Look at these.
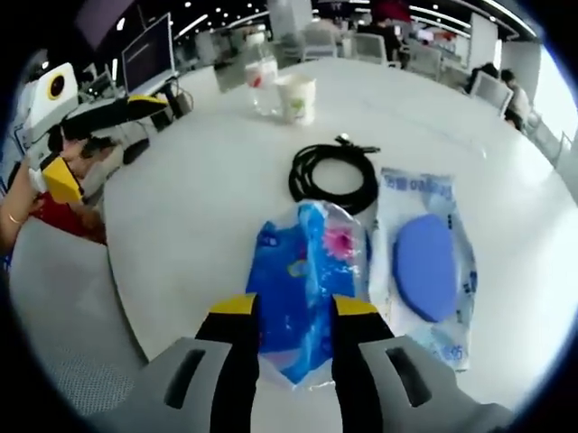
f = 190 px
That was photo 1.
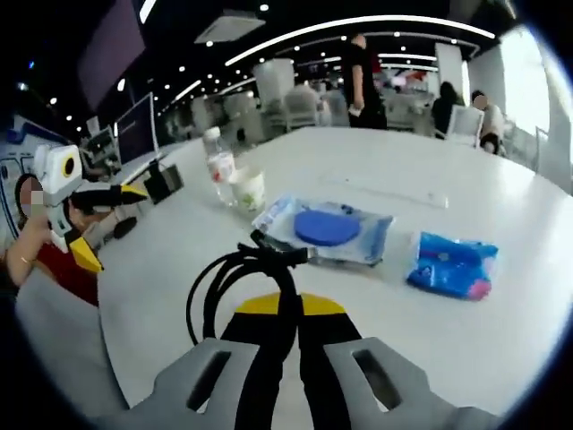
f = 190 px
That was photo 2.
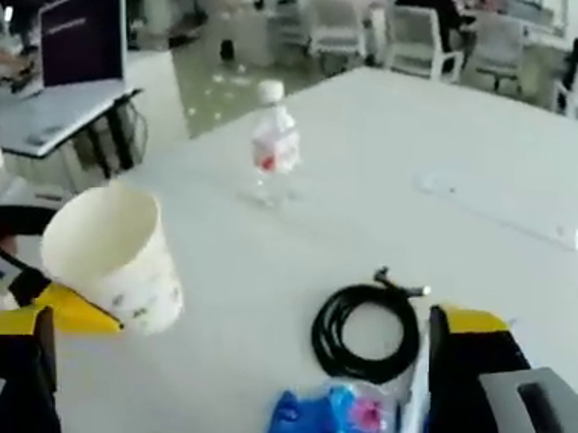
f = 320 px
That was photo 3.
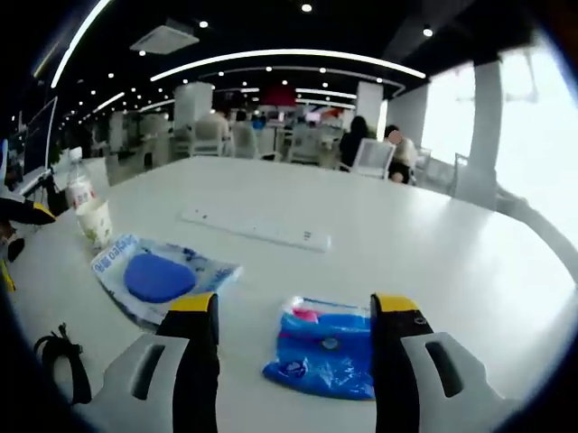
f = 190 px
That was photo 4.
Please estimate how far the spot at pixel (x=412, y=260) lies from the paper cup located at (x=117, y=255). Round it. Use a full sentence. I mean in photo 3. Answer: The distance from the spot at pixel (x=412, y=260) to the paper cup located at (x=117, y=255) is 32 cm.
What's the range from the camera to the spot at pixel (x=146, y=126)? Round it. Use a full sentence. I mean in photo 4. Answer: From where the picture was taken, the spot at pixel (x=146, y=126) is about 346 cm away.
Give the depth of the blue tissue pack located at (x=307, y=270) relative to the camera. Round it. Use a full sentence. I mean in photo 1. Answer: From the lens, the blue tissue pack located at (x=307, y=270) is about 13 cm away.
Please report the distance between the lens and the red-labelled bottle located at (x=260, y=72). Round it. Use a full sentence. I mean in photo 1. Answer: The camera sees the red-labelled bottle located at (x=260, y=72) at a depth of 28 cm.
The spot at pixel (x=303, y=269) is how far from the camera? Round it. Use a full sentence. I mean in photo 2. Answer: The depth of the spot at pixel (x=303, y=269) is 24 cm.
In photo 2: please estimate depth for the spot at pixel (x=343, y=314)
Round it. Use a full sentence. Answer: Along the camera's viewing axis, the spot at pixel (x=343, y=314) is 8 cm out.
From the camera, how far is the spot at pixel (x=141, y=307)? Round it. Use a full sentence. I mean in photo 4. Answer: From the lens, the spot at pixel (x=141, y=307) is about 14 cm away.
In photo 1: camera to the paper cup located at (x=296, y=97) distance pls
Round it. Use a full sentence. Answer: From where the picture was taken, the paper cup located at (x=296, y=97) is about 26 cm away.
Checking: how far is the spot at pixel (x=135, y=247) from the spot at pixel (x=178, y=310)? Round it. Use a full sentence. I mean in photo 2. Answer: The distance of the spot at pixel (x=135, y=247) from the spot at pixel (x=178, y=310) is about 27 cm.
